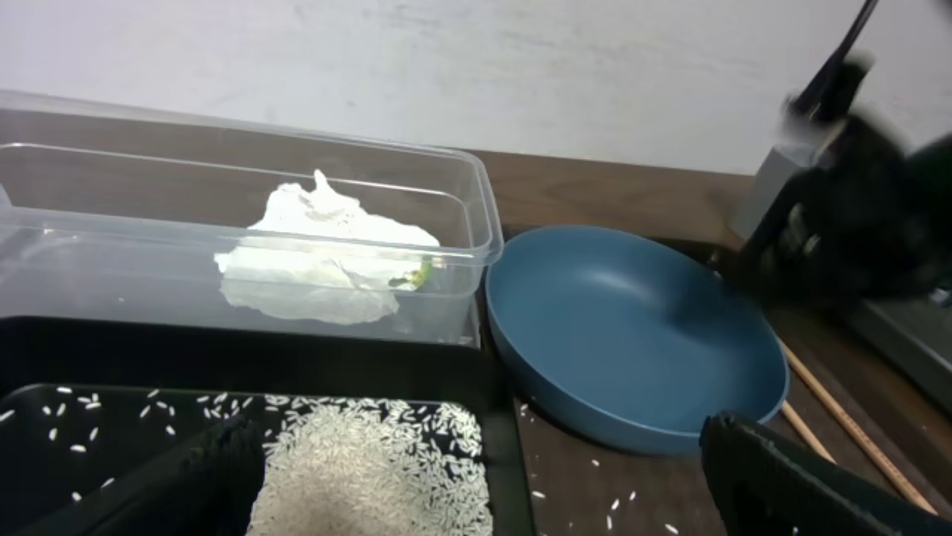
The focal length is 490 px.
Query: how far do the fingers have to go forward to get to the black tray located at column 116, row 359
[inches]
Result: approx. 5.2 in
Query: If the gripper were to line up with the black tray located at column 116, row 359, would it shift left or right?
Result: left
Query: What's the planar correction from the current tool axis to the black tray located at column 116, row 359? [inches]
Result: left 7.5 in, down 3.2 in
